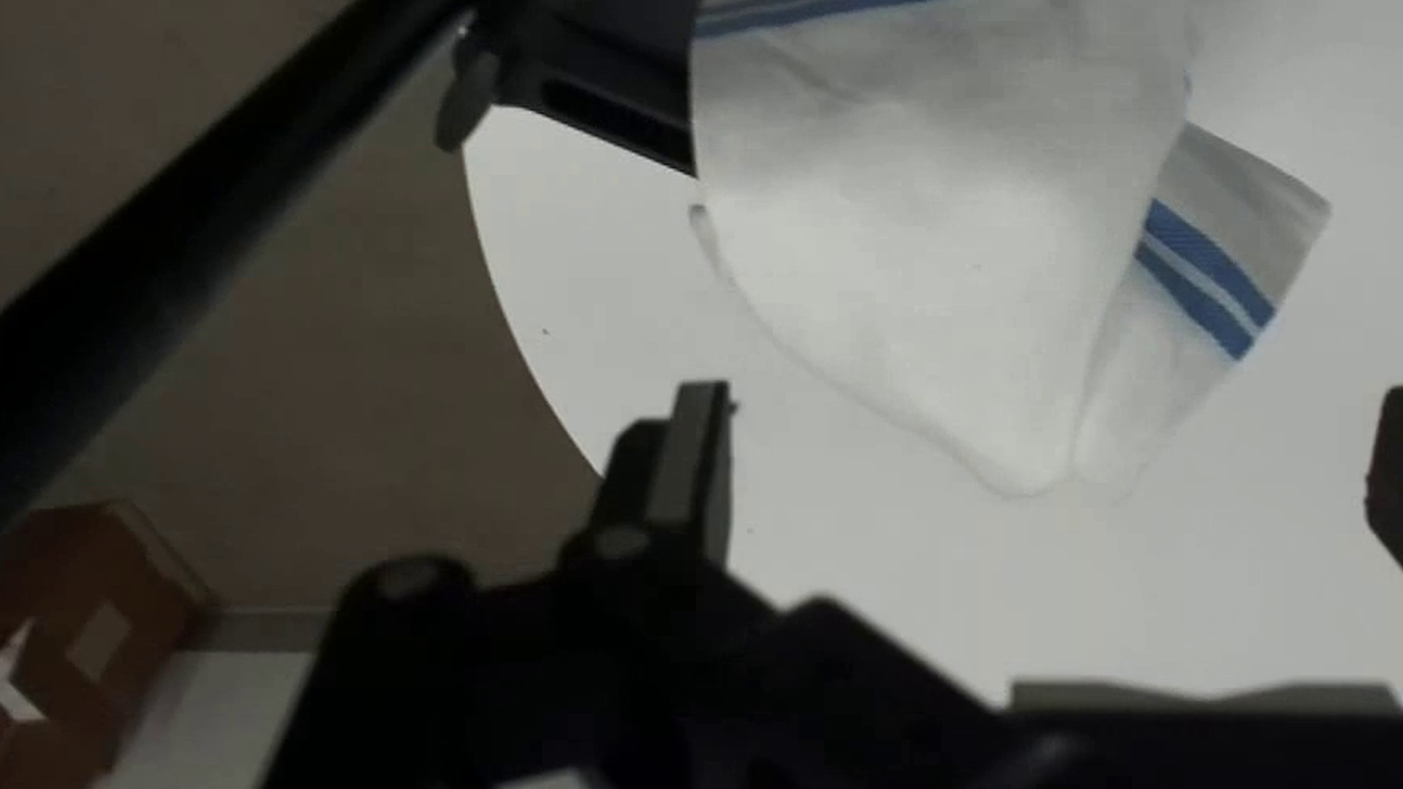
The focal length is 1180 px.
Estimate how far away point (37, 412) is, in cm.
22.2
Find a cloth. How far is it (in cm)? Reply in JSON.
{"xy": [998, 244], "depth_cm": 32.2}
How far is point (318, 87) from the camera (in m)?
0.308
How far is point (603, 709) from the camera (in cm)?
11.6
